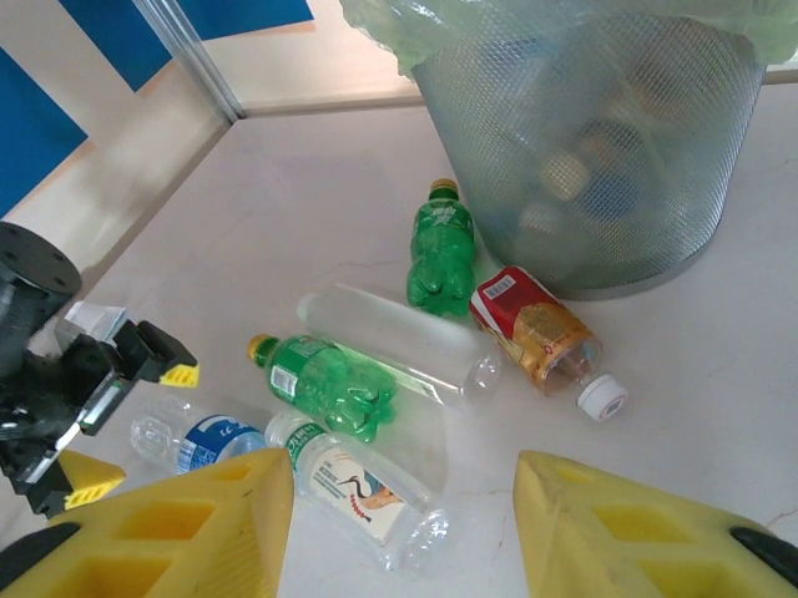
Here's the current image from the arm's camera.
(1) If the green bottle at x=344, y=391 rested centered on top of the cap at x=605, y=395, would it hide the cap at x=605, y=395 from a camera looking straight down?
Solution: Yes
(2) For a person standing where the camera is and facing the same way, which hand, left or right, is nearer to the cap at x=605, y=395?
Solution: Right
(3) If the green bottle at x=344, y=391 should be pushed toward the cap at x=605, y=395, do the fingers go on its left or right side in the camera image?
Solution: Left
